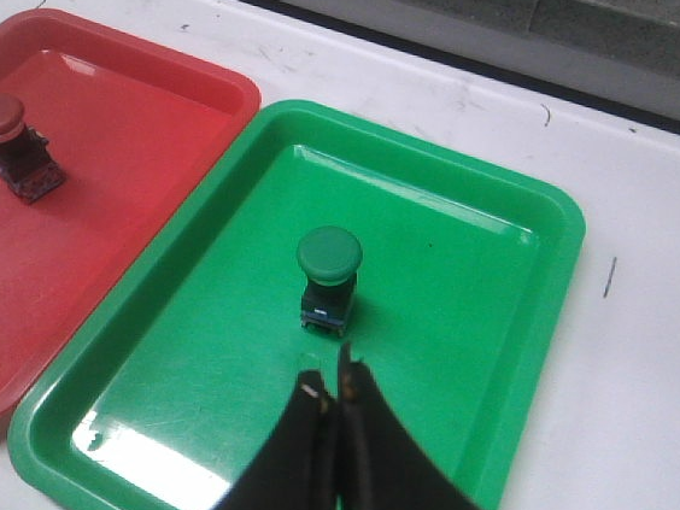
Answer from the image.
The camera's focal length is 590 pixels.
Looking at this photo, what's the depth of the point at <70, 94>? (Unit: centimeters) 51.3 centimeters
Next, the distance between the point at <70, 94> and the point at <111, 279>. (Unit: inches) 8.8 inches
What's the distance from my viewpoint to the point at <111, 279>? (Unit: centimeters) 37.6 centimeters
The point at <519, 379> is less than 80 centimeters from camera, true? yep
